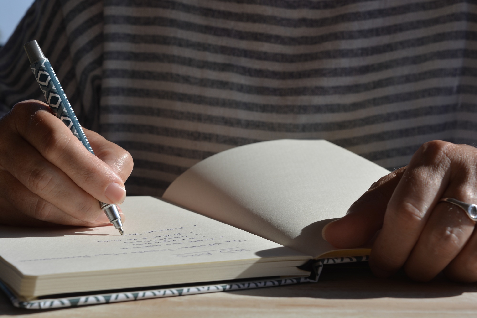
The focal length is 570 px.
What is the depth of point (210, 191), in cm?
40.7
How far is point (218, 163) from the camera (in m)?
0.433
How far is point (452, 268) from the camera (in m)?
0.297
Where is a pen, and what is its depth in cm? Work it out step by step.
Location: (63, 111)
Opposite edges: (29, 42), (123, 234)
Size in pixels = √((123 − 29)² + (234 − 42)²) = 214 px
True size ≈ 13.3 cm
Depth = focal length × true size ÷ size in pixels = 570 × 13.3 ÷ 214 = 35.4 cm
